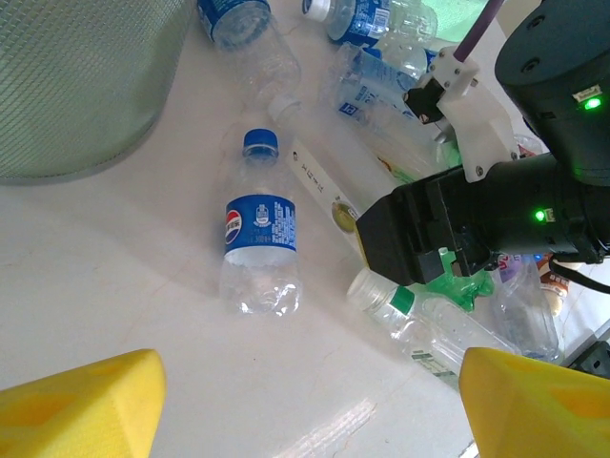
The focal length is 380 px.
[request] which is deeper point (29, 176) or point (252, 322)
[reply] Point (252, 322).
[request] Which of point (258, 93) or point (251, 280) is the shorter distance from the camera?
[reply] Point (251, 280).
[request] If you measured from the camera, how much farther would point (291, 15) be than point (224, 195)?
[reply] 9.6 cm.
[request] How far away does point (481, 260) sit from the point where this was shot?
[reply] 22.3 cm.
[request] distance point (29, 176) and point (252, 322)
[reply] 19.4 cm.
